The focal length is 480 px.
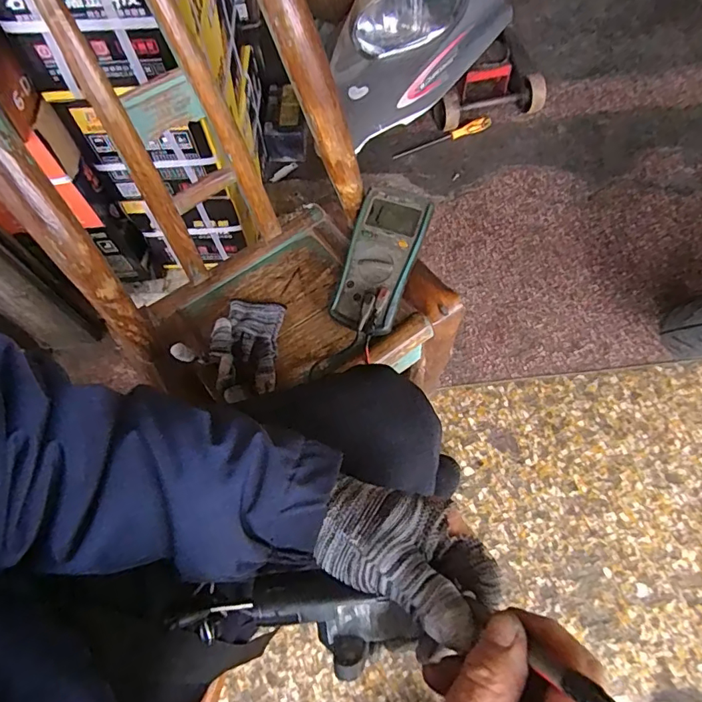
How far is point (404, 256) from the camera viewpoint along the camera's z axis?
589mm

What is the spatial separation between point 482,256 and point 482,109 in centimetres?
44.3

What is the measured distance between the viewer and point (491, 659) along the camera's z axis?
0.677 feet

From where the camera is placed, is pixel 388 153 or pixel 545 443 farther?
pixel 388 153

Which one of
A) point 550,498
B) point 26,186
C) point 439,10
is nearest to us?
point 26,186

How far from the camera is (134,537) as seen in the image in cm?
28.8

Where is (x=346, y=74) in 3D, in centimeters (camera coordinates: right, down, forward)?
(-1.0, -67.0, 116.9)

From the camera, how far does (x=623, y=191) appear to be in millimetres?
1122

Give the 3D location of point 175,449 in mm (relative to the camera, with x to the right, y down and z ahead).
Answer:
(-104, 58, 285)

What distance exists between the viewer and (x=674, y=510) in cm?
82.7

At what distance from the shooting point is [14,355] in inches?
10.90

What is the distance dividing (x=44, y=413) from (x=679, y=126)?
149.0 centimetres

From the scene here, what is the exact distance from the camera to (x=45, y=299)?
81.4cm

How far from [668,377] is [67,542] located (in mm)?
1006

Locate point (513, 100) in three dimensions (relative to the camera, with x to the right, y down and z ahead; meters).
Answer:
(0.405, -0.624, 1.200)

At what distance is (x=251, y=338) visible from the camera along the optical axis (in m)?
0.594

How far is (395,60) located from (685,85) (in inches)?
31.51

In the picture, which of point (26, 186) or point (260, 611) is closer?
point (260, 611)

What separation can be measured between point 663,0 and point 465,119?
3.034 feet

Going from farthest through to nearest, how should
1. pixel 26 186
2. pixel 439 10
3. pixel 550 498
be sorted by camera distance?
pixel 439 10 → pixel 550 498 → pixel 26 186

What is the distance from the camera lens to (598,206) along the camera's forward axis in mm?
1100

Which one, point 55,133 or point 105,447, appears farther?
point 55,133

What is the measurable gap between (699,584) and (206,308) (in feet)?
2.904
